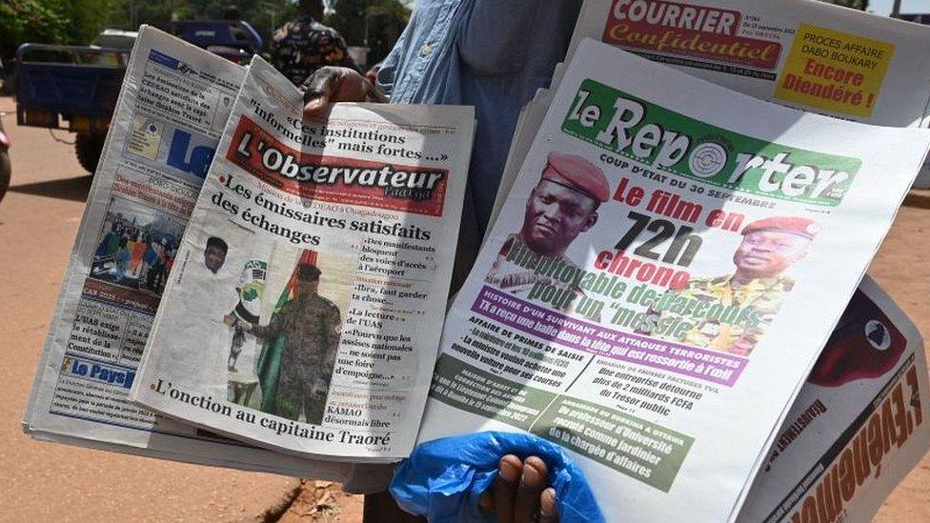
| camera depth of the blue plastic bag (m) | 1.19 |
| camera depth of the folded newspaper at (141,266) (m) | 1.30 |
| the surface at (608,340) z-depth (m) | 1.23 |
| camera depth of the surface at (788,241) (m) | 1.22 |
